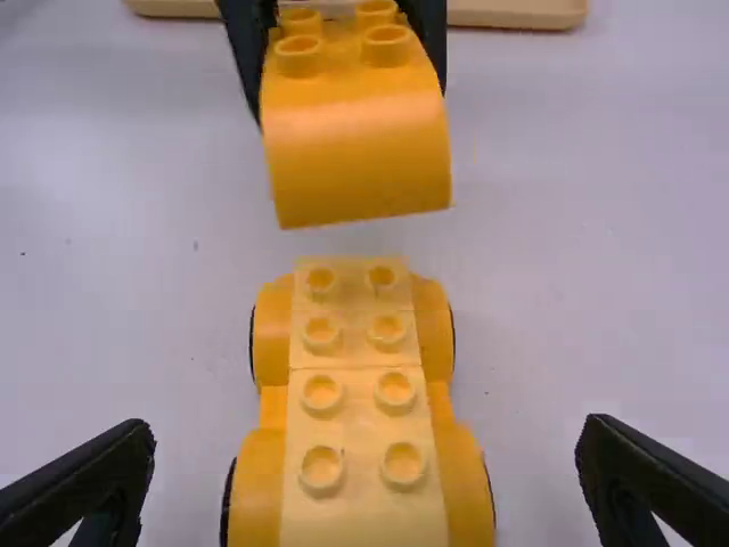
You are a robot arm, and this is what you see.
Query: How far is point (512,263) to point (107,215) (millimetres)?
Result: My estimate is 176 millimetres.
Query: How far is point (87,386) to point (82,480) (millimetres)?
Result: My estimate is 82 millimetres.
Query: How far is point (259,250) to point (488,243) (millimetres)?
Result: My estimate is 97 millimetres.
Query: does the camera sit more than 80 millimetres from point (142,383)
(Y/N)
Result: Y.
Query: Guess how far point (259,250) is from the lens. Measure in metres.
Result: The depth is 0.185 metres.
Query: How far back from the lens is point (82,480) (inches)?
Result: It's roughly 2.9 inches from the lens.
